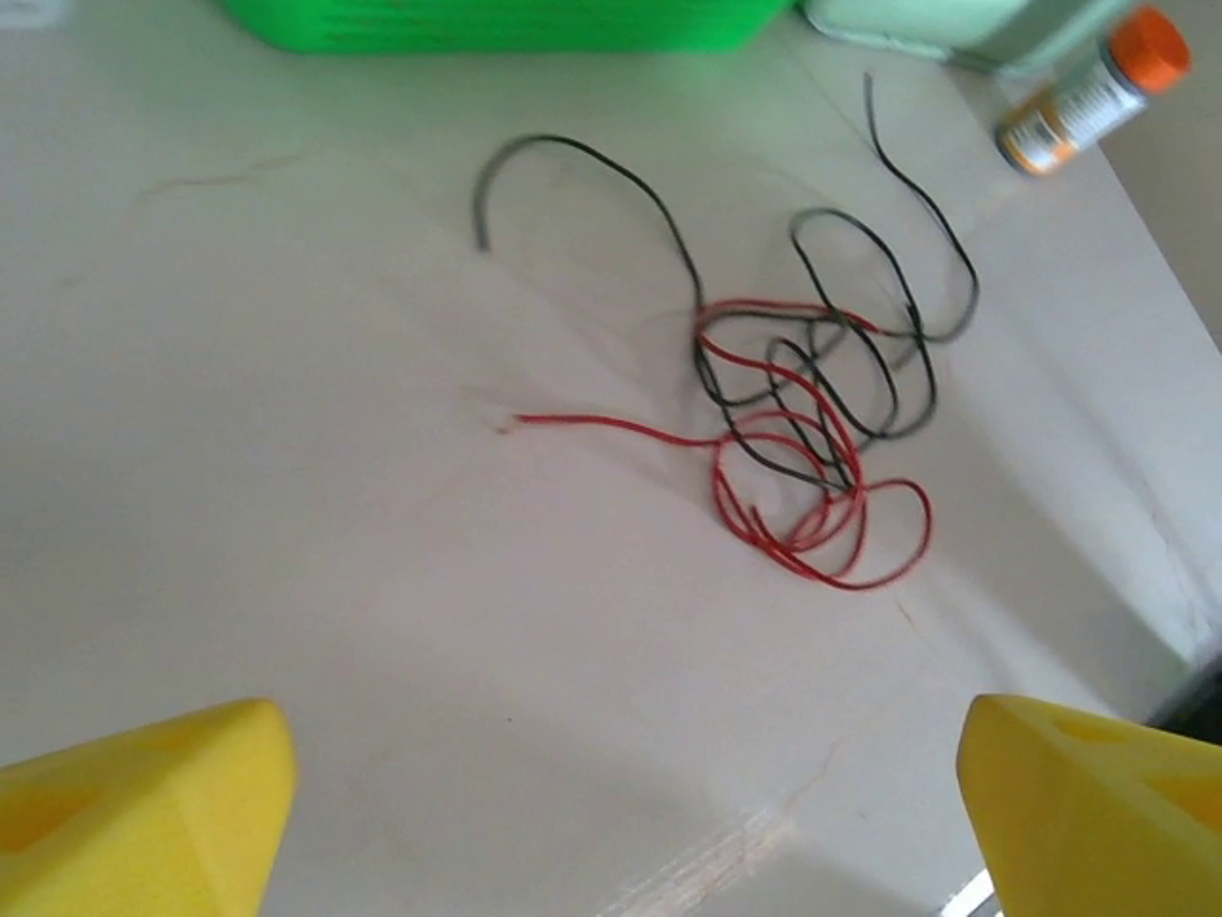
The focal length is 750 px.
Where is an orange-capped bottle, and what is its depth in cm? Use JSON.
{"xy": [1142, 58], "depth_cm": 47.5}
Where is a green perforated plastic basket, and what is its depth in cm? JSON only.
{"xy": [333, 27], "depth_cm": 32.3}
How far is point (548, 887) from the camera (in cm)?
27.4
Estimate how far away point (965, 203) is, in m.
0.52
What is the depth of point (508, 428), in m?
0.33
